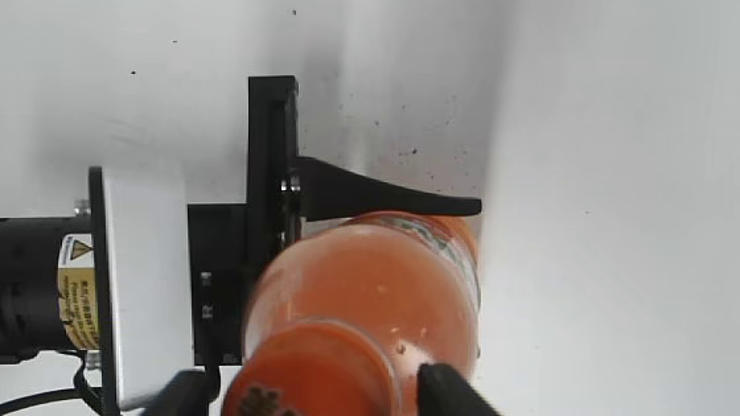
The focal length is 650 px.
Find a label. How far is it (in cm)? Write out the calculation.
Pixel: (77, 289)
Endpoints: (72, 234), (81, 348)
Apparent span = sqrt((81 - 72)**2 + (348 - 234)**2) = 114 px
Real span ~ 4.2 cm
Distance from the camera = focal length * real span / apparent span = 650 * 4.2 / 114 = 23.9 cm
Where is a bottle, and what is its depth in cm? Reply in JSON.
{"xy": [371, 299], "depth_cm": 12.9}
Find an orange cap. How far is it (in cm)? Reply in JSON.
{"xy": [309, 404], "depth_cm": 10.4}
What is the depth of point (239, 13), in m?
0.328
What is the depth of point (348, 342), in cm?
10.9
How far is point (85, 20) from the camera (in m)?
0.348
